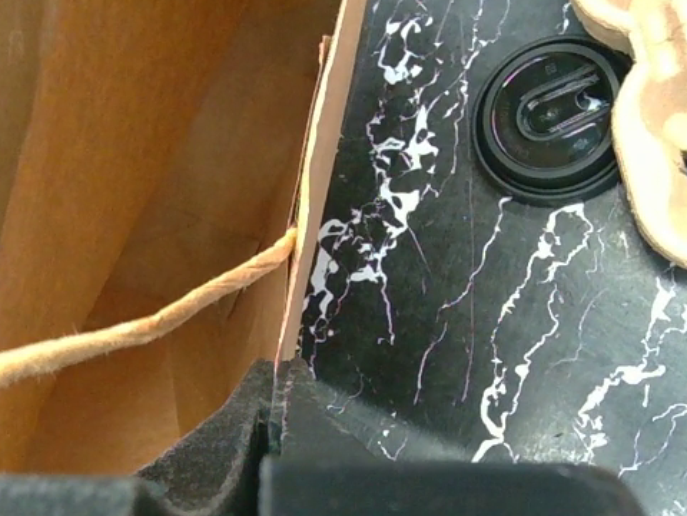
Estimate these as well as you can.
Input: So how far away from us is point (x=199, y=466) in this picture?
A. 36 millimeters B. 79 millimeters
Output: B. 79 millimeters
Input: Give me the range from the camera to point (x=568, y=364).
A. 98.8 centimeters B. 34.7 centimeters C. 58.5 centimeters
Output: B. 34.7 centimeters
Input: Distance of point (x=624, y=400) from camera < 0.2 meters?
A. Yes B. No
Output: B. No
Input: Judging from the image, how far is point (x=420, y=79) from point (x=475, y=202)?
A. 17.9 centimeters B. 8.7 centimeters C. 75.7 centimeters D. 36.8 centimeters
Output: B. 8.7 centimeters
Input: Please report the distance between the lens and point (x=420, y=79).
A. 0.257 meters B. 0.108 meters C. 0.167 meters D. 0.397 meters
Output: D. 0.397 meters
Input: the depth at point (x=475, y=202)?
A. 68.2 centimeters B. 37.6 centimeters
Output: B. 37.6 centimeters
